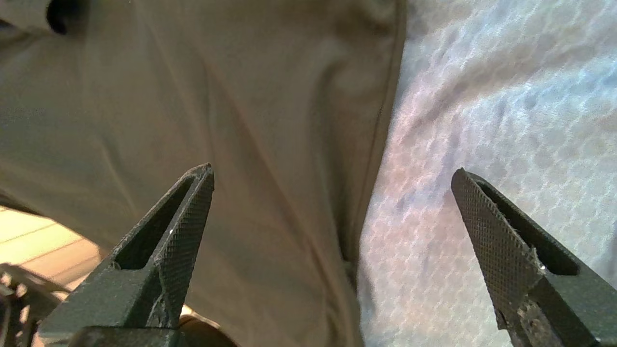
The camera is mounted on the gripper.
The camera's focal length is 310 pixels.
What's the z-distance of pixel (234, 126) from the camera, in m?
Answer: 0.168 m
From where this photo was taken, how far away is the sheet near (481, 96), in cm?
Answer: 12.0 cm
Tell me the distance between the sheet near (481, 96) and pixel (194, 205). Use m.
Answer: 0.112 m
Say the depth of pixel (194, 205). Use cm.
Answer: 9.1 cm
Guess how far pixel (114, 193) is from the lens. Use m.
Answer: 0.226 m
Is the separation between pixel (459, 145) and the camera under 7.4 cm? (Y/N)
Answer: N
